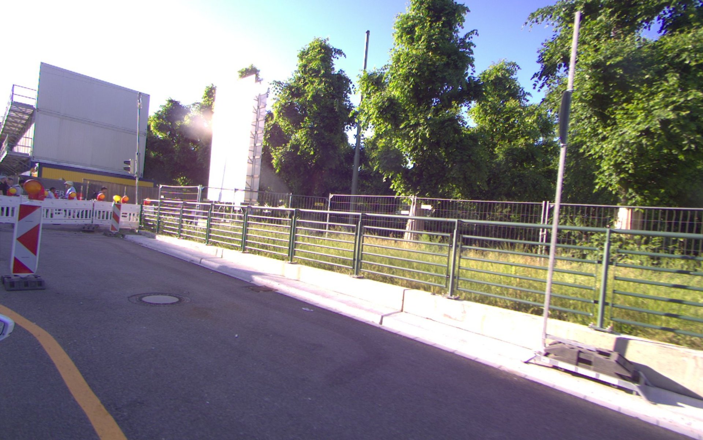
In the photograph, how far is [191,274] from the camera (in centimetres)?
795

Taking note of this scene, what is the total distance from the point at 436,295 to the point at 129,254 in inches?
335

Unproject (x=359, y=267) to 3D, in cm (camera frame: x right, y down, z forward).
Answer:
(14, 76, 754)

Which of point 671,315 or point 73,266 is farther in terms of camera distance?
point 73,266

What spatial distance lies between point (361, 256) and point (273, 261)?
2.17 meters

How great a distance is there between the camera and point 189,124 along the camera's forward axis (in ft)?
90.1

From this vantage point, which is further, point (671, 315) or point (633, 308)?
point (633, 308)

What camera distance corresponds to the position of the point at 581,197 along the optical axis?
26.4m

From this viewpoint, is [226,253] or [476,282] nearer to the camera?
[476,282]

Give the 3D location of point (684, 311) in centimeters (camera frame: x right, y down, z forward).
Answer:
(429, 102, 468)

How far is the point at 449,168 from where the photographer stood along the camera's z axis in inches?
524

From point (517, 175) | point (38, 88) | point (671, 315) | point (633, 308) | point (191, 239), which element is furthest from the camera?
point (38, 88)

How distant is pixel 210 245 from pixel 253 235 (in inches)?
52.1

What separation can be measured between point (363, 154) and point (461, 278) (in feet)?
46.3

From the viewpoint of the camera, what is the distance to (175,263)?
9.33 m

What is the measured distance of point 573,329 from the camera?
455 cm

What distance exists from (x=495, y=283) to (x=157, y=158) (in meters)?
34.7

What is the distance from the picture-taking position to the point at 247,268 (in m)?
8.95

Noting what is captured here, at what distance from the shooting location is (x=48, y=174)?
20.3 metres

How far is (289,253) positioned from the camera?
917 centimetres

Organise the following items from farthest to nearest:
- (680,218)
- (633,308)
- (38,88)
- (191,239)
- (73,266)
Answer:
(680,218)
(38,88)
(191,239)
(73,266)
(633,308)

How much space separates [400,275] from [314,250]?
273 cm

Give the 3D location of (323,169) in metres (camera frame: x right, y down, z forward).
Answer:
(-1.53, -2.96, 18.62)
